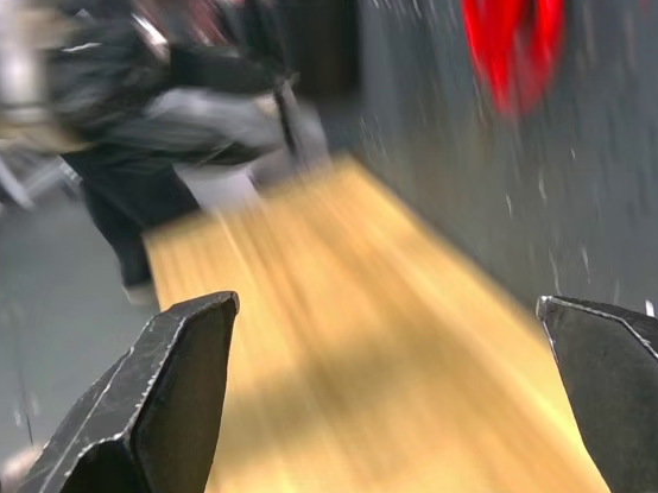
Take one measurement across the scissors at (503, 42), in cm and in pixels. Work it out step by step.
Real size ≈ 5.3 cm
Edges: (468, 42), (561, 42)
Size in pixels = 561 - 468 = 93 px
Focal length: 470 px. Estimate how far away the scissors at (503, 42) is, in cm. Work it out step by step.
Distance from the camera = focal length * real size / size in pixels = 470 * 5.3 / 93 = 26.8 cm
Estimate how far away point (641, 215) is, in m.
0.257
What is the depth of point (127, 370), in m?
0.068
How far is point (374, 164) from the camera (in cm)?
56.5
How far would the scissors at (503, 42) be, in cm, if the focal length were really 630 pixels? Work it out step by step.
Distance from the camera = focal length * real size / size in pixels = 630 * 5.3 / 93 = 35.9 cm
